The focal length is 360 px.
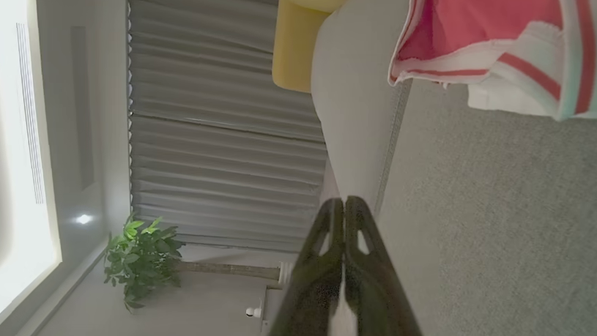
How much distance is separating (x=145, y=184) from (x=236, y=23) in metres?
1.933

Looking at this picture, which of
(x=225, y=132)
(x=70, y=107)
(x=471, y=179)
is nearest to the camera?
(x=471, y=179)

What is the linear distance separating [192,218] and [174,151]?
0.787 meters

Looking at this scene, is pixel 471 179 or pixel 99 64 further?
pixel 99 64

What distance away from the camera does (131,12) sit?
3430 mm

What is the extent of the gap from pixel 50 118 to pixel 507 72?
363.1cm

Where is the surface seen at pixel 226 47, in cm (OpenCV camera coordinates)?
(-66.3, -112.4, 352.7)

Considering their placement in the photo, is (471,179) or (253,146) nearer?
(471,179)

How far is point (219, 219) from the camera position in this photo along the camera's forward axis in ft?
13.712

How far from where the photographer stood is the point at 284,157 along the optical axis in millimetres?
3899

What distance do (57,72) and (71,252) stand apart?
1693 millimetres

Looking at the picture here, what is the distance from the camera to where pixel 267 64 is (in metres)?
3.573

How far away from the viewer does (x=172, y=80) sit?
3.636 metres

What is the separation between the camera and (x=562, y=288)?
139 mm

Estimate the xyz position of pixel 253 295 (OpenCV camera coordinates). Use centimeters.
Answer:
(-42.1, 122.0, 348.2)

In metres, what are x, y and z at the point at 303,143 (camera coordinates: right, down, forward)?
(0.060, -0.252, 3.845)

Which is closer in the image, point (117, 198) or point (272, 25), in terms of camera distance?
point (272, 25)

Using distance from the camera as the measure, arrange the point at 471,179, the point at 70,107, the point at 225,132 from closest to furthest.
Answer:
the point at 471,179 → the point at 70,107 → the point at 225,132

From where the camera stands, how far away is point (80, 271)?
3.631 m

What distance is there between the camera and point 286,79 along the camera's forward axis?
2.781m

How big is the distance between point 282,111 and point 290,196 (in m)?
0.954

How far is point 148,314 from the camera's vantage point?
3.224 meters

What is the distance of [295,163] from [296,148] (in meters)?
0.164
